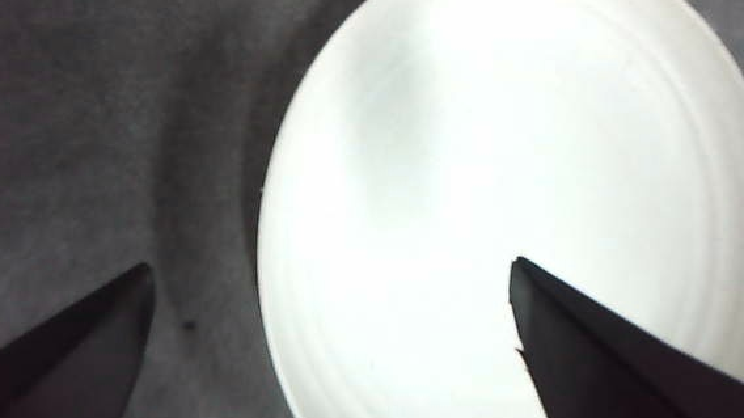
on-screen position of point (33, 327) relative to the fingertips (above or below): Below.
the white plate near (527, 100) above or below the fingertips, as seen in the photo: Above.
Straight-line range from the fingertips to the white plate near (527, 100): 0.13 metres.
